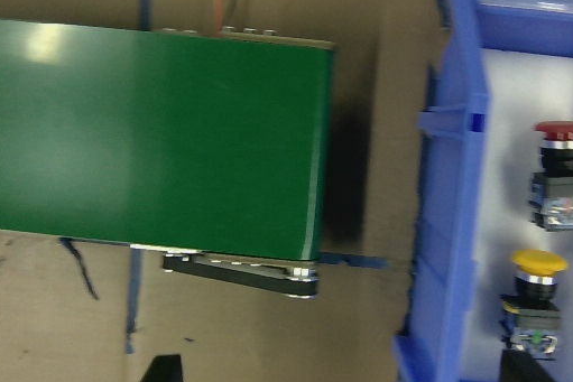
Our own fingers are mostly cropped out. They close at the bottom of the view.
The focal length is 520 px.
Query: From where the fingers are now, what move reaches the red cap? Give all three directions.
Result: 172 mm right, 66 mm up and 221 mm forward
